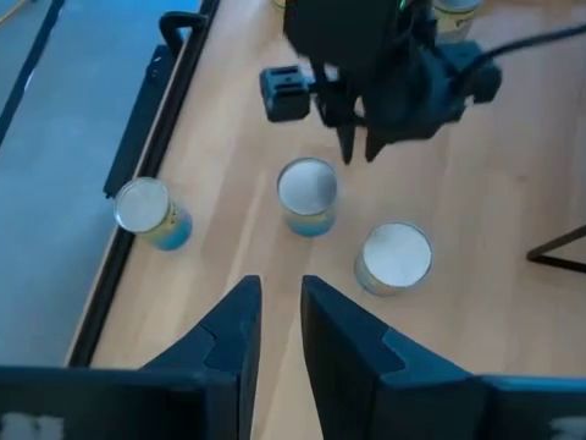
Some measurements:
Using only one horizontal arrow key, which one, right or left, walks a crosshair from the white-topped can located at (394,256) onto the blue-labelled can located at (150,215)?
Left.

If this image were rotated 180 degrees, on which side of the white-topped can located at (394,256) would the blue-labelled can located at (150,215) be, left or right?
Right.

